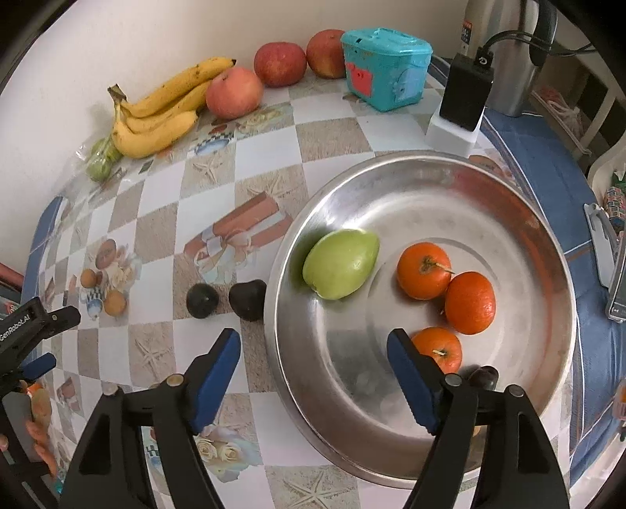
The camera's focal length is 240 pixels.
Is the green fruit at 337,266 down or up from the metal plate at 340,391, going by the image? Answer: up
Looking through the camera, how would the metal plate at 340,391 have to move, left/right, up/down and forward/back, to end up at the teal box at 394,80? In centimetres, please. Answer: right by 6.5 cm / up by 27.0 cm / forward by 3.3 cm
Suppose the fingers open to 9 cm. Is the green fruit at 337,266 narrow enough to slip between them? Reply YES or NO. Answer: YES
